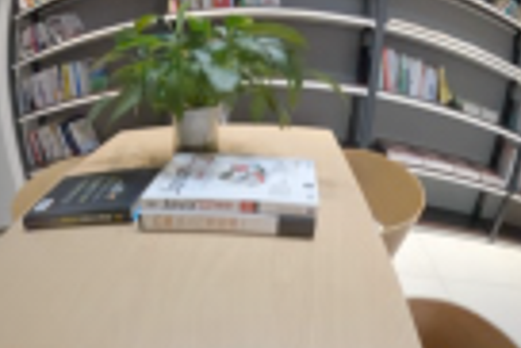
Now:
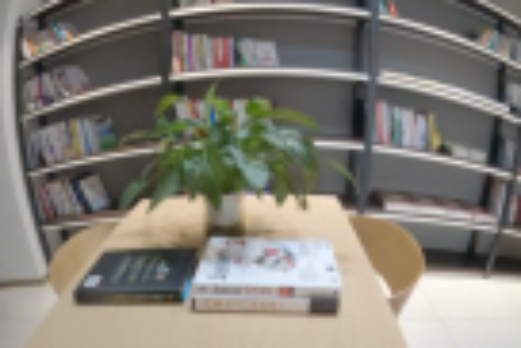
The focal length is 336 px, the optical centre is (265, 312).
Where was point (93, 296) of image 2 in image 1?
[40, 220]
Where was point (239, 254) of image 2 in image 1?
[202, 169]
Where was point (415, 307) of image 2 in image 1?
[414, 262]
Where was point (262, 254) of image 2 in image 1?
[229, 170]
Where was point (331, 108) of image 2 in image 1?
[335, 55]
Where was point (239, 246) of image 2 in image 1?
[205, 162]
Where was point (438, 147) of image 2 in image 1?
[447, 101]
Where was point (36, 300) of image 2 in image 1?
hidden
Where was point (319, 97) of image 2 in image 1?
[323, 41]
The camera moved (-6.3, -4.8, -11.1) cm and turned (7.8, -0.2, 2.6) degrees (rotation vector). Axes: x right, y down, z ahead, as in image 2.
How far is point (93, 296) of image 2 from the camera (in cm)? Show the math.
Match in image 1: (40, 220)
Lens distortion: too large to triangulate
Depth ≈ 62.1 cm
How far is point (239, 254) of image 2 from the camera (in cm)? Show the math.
Match in image 1: (202, 169)
Lens distortion: too large to triangulate
Depth ≈ 67.6 cm
